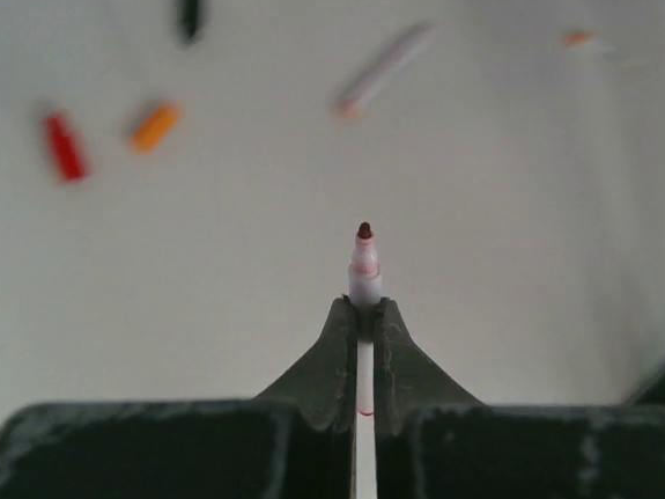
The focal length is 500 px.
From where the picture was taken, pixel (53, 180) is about 0.269 m away.
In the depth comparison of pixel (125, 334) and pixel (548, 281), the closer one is pixel (125, 334).
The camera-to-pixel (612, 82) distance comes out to 0.484 m.
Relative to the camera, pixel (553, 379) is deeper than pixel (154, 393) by 0.150 m.
